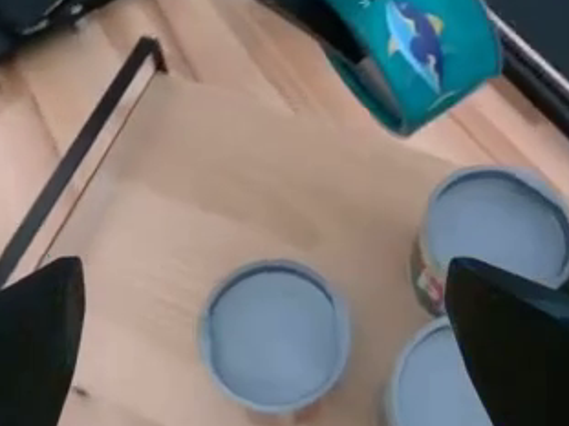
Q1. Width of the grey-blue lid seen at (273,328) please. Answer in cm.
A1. ~6.3 cm

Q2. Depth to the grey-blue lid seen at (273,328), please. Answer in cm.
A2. ~25.8 cm

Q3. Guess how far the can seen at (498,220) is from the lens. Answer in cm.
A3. ~26.5 cm

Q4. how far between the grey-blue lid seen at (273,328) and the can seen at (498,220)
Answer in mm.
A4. ~112 mm

